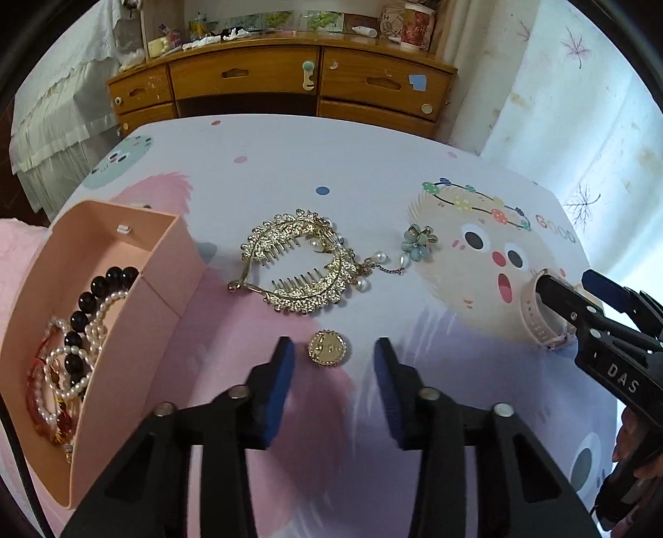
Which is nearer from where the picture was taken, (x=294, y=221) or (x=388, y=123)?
(x=294, y=221)

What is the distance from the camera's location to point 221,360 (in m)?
0.119

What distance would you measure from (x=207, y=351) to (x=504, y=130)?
1.512ft

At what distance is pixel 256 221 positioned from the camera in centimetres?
17.2

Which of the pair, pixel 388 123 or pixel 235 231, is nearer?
pixel 235 231

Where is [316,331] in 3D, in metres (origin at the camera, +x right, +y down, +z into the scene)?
(-0.008, 0.033, 0.133)

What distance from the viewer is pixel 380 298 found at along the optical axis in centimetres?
14.7

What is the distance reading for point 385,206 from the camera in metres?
0.191

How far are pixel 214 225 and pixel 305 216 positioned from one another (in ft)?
0.218

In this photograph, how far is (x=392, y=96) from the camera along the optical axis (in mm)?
551

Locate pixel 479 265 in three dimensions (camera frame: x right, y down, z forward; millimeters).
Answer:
(111, -4, 169)

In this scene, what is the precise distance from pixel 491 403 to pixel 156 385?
0.632ft

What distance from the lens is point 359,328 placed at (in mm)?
136

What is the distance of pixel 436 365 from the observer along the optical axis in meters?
0.127

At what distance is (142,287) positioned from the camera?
0.300 feet

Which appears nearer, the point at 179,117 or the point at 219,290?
the point at 219,290

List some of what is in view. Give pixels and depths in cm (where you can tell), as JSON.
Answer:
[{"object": "pink cushion", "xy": [20, 244]}, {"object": "small round gold brooch", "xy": [328, 348], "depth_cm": 12.5}, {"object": "pink box", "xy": [166, 264], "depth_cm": 10.6}, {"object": "gold hair comb", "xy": [299, 264], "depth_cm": 15.4}, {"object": "blue flower earring", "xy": [419, 242], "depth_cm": 16.0}]

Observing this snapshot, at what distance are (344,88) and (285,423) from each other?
2.343 feet
